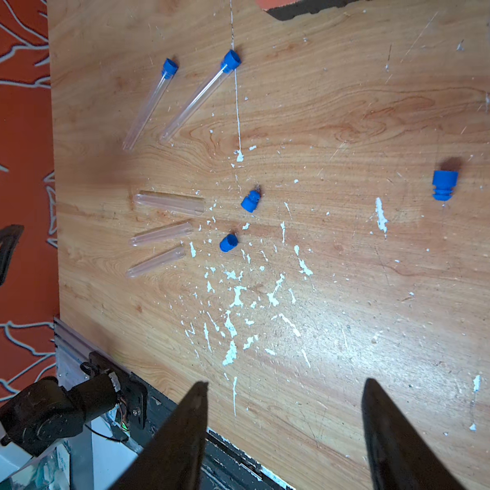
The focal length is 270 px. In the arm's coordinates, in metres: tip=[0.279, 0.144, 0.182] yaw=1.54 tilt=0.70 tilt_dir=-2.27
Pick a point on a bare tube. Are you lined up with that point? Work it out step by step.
Bare tube: pixel (176, 254)
Where the gripper would land if lowered straight down: (395, 293)
Error right in the picture: about -0.303 m
Error up in the picture: about 0.013 m
Picture right, in the arm's axes = (cos(yaw), sin(yaw)) = (cos(1.54), sin(1.54)) = (0.031, 1.000)
Picture up, in the arm's axes = (-sin(yaw), cos(yaw)) = (-1.000, 0.031)
Move = error right * picture right + error up * picture up = -0.303 * (0.031, 1.000) + 0.013 * (-1.000, 0.031) = (-0.022, -0.303) m
Target = tip + move = (0.279, 0.144) + (-0.022, -0.303) = (0.257, -0.159) m
Length of the move = sqrt((-0.022)^2 + (-0.303)^2) = 0.304 m
Lined up (within 0.02 m)? 0.304 >= 0.02, so no
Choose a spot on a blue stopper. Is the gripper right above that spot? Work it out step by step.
Blue stopper: pixel (446, 179)
Where the gripper would land if lowered straight down: (395, 293)
Error right in the picture: about 0.035 m
Error up in the picture: about 0.086 m
Picture right, in the arm's axes = (cos(yaw), sin(yaw)) = (cos(1.54), sin(1.54)) = (0.031, 1.000)
Picture up, in the arm's axes = (-sin(yaw), cos(yaw)) = (-1.000, 0.031)
Move = error right * picture right + error up * picture up = 0.035 * (0.031, 1.000) + 0.086 * (-1.000, 0.031) = (-0.085, 0.038) m
Target = tip + move = (0.279, 0.144) + (-0.085, 0.038) = (0.194, 0.182) m
Length of the move = sqrt((-0.085)^2 + 0.038^2) = 0.093 m
Lined up (within 0.02 m)? 0.093 >= 0.02, so no
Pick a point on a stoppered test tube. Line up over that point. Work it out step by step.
Stoppered test tube: pixel (230, 62)
Where the gripper would land if lowered straight down: (395, 293)
Error right in the picture: about -0.177 m
Error up in the picture: about 0.223 m
Picture right, in the arm's axes = (cos(yaw), sin(yaw)) = (cos(1.54), sin(1.54)) = (0.031, 1.000)
Picture up, in the arm's axes = (-sin(yaw), cos(yaw)) = (-1.000, 0.031)
Move = error right * picture right + error up * picture up = -0.177 * (0.031, 1.000) + 0.223 * (-1.000, 0.031) = (-0.228, -0.170) m
Target = tip + move = (0.279, 0.144) + (-0.228, -0.170) = (0.051, -0.026) m
Length of the move = sqrt((-0.228)^2 + (-0.170)^2) = 0.284 m
Lined up to begin with (within 0.02 m)? 0.284 >= 0.02, so no
